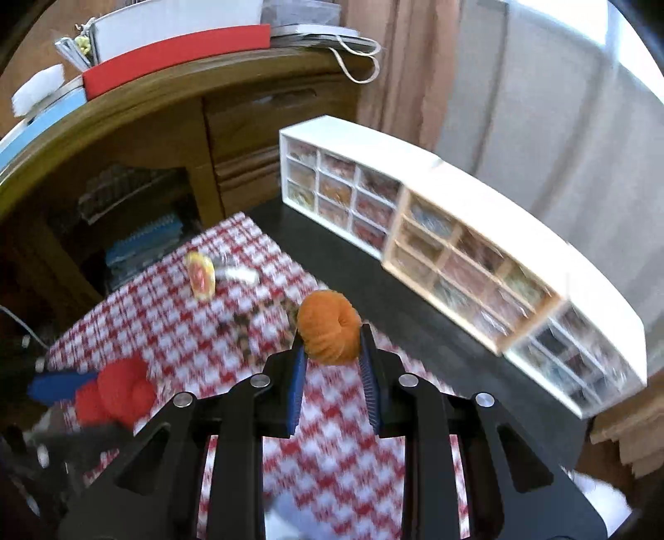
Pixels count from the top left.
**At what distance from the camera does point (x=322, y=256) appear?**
12 inches

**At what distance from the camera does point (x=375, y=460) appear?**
7 inches

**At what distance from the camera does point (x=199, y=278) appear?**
10 inches

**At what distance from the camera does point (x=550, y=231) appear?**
8 inches

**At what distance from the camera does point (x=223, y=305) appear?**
10 inches

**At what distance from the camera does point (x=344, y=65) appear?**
14 inches

